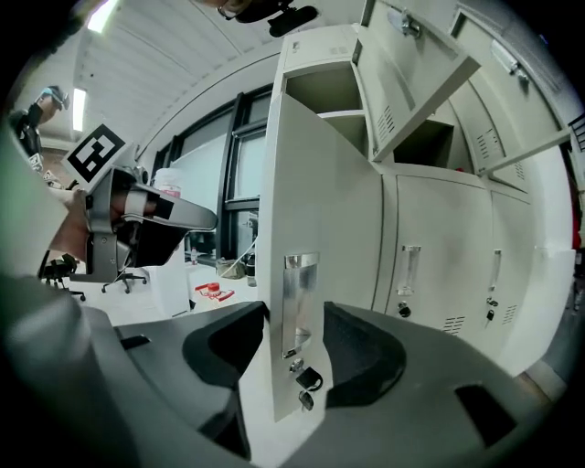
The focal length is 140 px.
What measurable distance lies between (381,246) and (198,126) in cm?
295.5

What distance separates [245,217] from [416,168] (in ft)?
4.720

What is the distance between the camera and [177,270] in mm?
1003

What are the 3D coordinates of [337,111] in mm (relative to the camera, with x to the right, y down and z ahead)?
(131, -370, 322)

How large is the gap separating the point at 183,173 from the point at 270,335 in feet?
5.100

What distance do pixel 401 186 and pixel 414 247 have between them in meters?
0.124

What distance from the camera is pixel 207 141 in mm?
1624

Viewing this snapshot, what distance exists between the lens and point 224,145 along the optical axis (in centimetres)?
127.5

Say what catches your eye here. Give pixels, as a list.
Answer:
- metal handle plate [300, 303]
- white locker bank [439, 264]

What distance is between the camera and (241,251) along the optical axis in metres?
1.462

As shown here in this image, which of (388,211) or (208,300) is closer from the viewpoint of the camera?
(388,211)

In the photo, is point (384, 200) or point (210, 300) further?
point (210, 300)

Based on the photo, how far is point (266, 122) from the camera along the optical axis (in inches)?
43.42

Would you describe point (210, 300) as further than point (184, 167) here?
No

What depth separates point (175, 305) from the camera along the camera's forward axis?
0.942 m

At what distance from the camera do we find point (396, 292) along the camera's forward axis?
0.243 meters

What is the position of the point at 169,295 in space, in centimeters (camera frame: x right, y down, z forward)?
(-107.8, 51.8, 91.2)

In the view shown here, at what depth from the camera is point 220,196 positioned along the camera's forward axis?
1.277 meters
